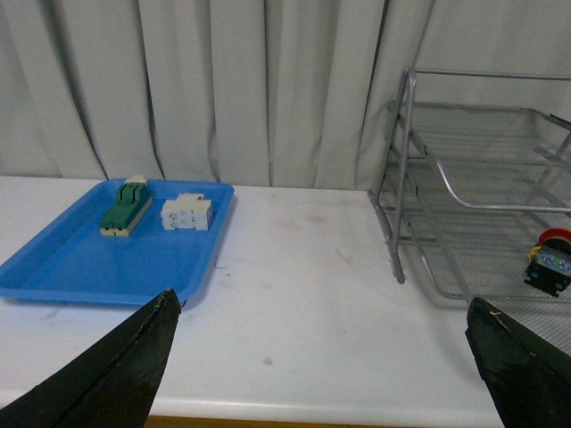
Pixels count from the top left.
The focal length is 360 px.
1. Swinging the camera to the left, is the blue tray located at x=70, y=263 lost from view later or earlier than the middle of the current shot?
later
2. If the white terminal block located at x=189, y=211 were knocked straight sideways toward the farther of the photo's left and right edges, which edge would it head for, right or left?
right
3. If you ran np.fliplr on the photo, which side would the rack located at x=451, y=187 appear on, left or right?
left
4. If this photo were printed mirror-reversed across a two-page spread, which page would the rack located at x=451, y=187 be on, left or right?
left
